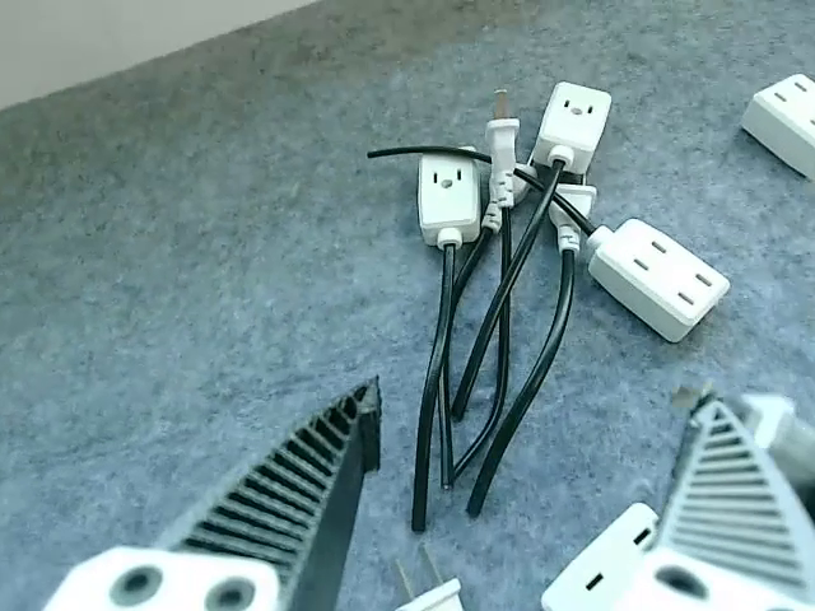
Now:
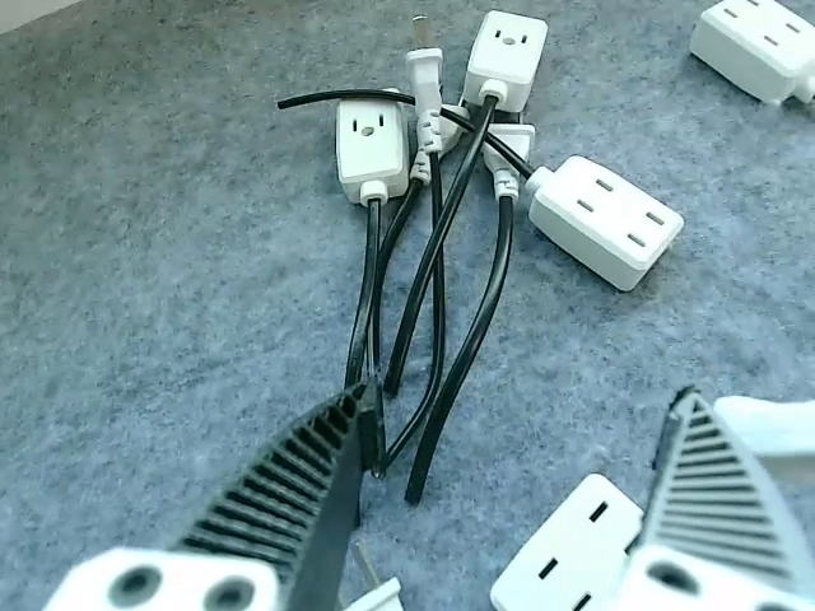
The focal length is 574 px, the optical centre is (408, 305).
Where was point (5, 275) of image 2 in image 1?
[118, 287]
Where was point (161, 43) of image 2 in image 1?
[260, 90]
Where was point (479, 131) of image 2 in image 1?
[547, 191]
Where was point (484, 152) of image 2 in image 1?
[550, 208]
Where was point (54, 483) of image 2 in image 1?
[157, 470]
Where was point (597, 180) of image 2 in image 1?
[653, 242]
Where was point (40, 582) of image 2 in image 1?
hidden
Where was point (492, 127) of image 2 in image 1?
[558, 188]
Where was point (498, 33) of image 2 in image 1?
[567, 103]
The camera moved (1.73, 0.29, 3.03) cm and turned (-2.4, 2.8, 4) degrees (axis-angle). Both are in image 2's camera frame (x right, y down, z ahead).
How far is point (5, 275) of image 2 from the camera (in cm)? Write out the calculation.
Same point in image 1: (118, 287)
Lens distortion: small
Without the rotation = (118, 287) rotated by (2.4, -2.8, -4) degrees = (80, 284)
Parallax in x = 80 - 5 = 75 px
Pixels from centre = 80 - 408 = -328 px
Depth = (focal length · move right - pixels from centre · move ahead) / parallax = (574 · 1.73 - (-328) · 3.03) / 75 = (993.02 - (-993.84)) / 75 = 1986.86 / 75 = 26.5 cm
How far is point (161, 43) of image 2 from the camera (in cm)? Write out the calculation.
Same point in image 1: (260, 90)
Lens distortion: small
Without the rotation = (260, 90) rotated by (2.4, -2.8, -4) degrees = (211, 71)
Parallax in x = 211 - 161 = 50 px
Pixels from centre = 211 - 408 = -197 px
Depth = (focal length · move right - pixels from centre · move ahead) / parallax = (574 · 1.73 - (-197) · 3.03) / 50 = (993.02 - (-596.91)) / 50 = 1589.93 / 50 = 31.8 cm
